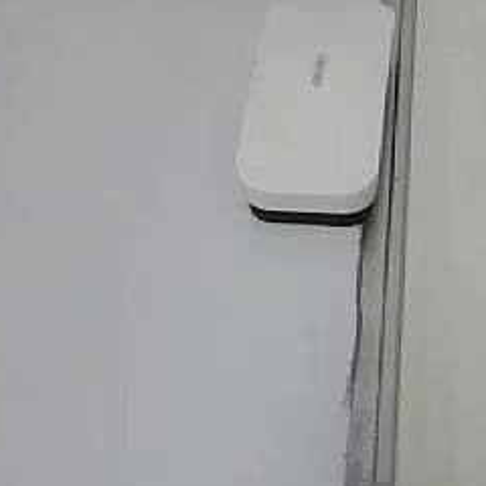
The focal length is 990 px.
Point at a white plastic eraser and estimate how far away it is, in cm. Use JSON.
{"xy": [314, 108], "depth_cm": 44.7}
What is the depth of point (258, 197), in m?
0.421
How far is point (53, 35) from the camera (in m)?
0.510
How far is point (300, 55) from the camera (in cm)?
46.9
